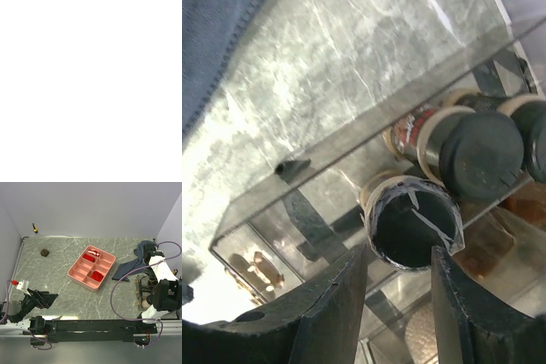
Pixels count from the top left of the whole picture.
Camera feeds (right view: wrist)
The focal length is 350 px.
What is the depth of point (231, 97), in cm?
20.3
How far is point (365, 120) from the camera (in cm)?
22.4
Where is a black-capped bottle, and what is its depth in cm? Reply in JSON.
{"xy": [407, 226], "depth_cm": 15.6}
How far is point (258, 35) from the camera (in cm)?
19.7
